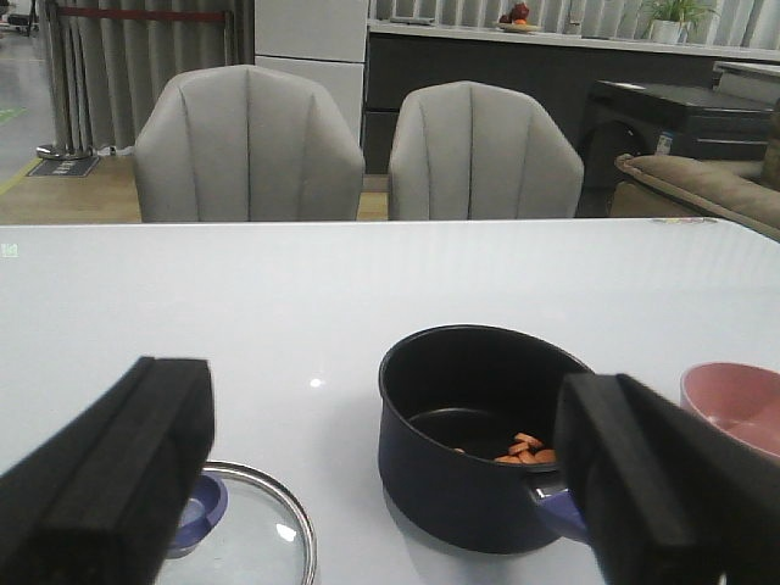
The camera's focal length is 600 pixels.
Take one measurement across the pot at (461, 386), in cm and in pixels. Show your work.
Actual size ≈ 17.3 cm
Opposite edges: (461, 546), (490, 326)
Apparent size = √((490 − 461)² + (546 − 326)²) = 222 px
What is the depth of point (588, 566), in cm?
40.0
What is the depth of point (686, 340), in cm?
71.0
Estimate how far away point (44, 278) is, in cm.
71.3
